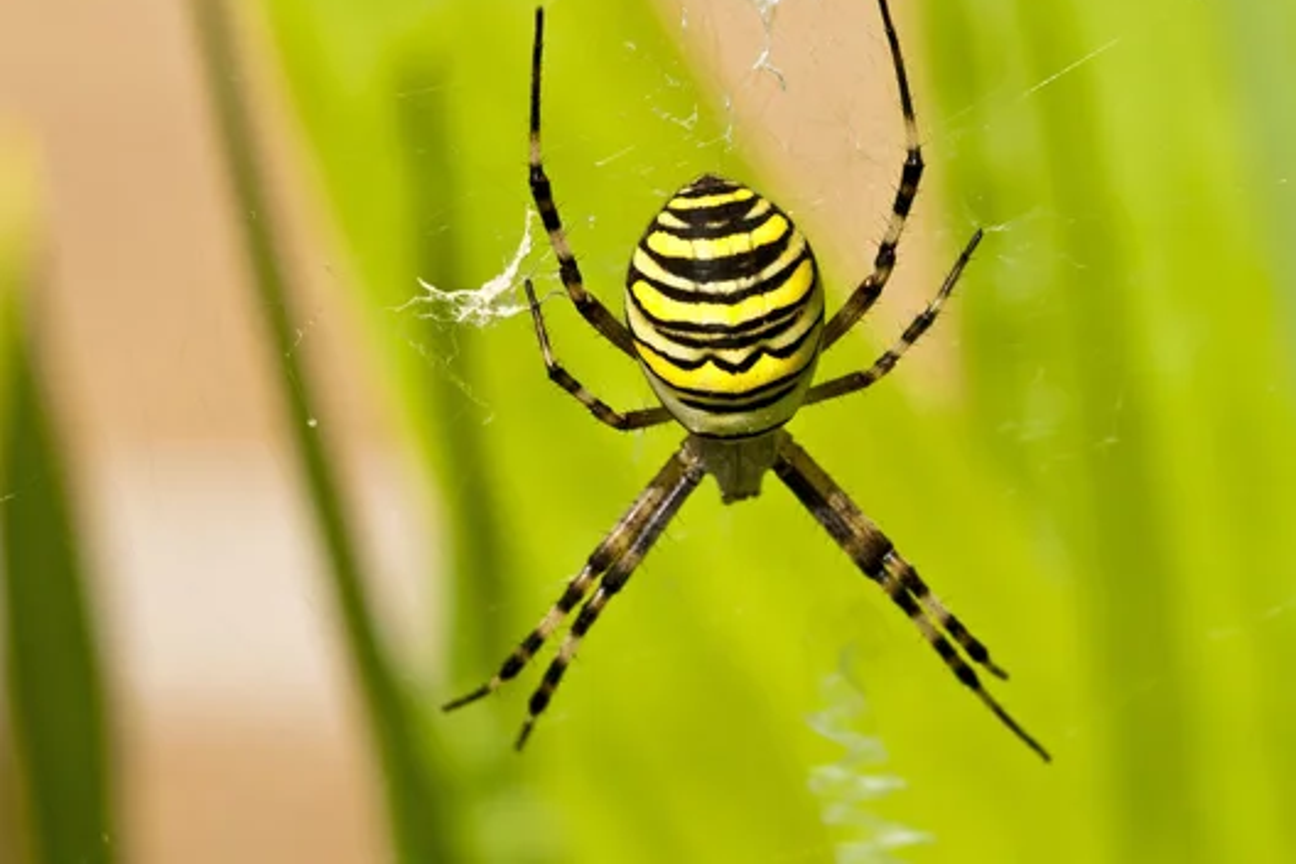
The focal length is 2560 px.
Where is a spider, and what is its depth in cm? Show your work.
Position in the image: (732, 384)
Endpoints: (541, 15), (1027, 744)
Span in pixels = √((1027 − 541)² + (744 − 15)²) = 876 px
Physical span ≈ 4.2 cm
Distance = focal length × physical span ÷ span in pixels = 2560 × 4.2 ÷ 876 = 12.3 cm
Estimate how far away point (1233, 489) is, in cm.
11.1
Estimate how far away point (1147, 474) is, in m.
0.11
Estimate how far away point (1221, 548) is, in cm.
11.2
